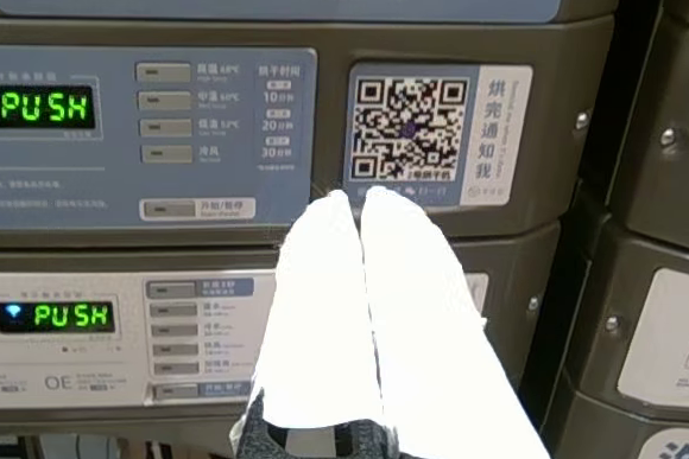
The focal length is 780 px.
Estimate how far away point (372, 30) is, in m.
0.394
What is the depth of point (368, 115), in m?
0.422
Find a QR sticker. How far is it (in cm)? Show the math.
Location: (410, 109)
Edge pixels: (353, 128), (463, 130)
Size in pixels = sqrt((463 - 353)**2 + (130 - 128)**2) = 110 px
Real size ~ 6.2 cm
Depth = focal length * real size / size in pixels = 780 * 6.2 / 110 = 44.0 cm
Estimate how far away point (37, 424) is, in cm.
50.9
